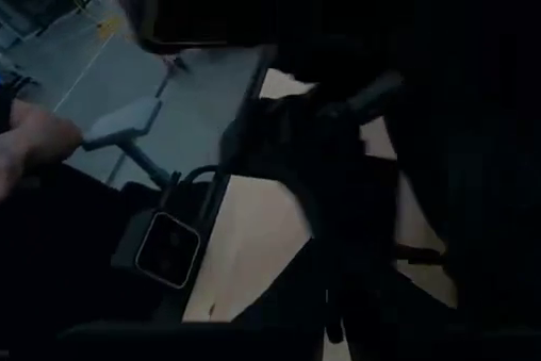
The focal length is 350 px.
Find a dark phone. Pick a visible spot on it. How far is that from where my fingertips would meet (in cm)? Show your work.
Where the fingertips would meet: pixel (332, 252), depth ≈ 10.9 cm
Dark phone: pixel (168, 251), depth ≈ 23.4 cm
Ahead = object depth - fingertip depth = 23.4 - 10.9 = 12.5 cm
Right of the fingertips ≈ -9.9 cm
Down from the fingertips ≈ 2.1 cm
Distance = sqrt(ahead^2 + right^2 + down^2) = sqrt(12.5^2 + (-9.9)^2 + 2.1^2) = 16.1 cm
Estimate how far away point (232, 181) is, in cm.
30.1
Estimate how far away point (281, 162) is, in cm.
12.8
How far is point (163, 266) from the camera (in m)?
0.229
